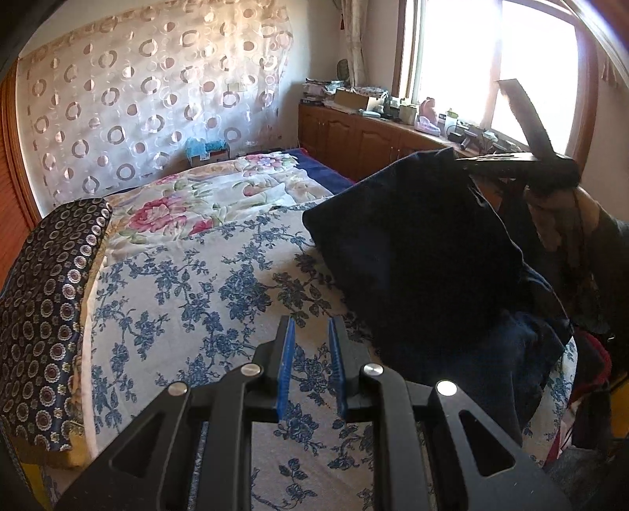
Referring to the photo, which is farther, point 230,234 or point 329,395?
point 230,234

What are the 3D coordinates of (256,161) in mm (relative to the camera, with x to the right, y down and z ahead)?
(-315, -557, 1246)

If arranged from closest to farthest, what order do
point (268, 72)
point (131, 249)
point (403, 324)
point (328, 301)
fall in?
point (403, 324), point (328, 301), point (131, 249), point (268, 72)

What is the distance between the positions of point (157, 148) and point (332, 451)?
2034mm

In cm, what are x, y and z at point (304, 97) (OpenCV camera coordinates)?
(-7.8, -149.9, 184.6)

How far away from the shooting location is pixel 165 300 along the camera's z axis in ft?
0.730

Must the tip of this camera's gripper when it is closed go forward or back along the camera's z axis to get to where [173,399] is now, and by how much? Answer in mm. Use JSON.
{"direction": "back", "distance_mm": 72}

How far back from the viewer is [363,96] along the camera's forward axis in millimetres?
1405

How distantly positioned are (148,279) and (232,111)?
6.184 ft

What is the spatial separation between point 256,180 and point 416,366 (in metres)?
1.060

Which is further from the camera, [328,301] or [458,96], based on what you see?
[458,96]

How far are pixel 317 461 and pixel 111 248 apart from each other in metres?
0.936

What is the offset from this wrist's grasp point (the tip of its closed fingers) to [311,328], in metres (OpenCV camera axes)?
(-0.001, 0.027, 0.085)

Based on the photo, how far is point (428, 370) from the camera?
178 millimetres

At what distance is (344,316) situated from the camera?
0.743 ft

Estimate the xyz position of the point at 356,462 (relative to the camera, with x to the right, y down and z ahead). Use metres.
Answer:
(0.032, 0.146, 0.129)

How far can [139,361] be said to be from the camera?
168mm

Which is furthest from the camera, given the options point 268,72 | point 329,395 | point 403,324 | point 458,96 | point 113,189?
point 268,72

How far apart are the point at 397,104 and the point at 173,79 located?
66.54 inches

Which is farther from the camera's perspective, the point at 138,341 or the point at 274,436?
the point at 138,341

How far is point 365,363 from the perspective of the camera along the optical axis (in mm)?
83

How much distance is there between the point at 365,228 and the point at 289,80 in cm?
211.2

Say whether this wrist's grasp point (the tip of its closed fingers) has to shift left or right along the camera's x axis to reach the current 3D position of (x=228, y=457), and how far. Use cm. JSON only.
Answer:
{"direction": "left", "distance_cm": 2.0}

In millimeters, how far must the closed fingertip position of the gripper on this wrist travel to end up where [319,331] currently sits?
88

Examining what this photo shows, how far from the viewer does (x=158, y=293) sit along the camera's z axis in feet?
0.747

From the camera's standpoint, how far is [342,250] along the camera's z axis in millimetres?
256

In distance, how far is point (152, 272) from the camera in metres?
0.250
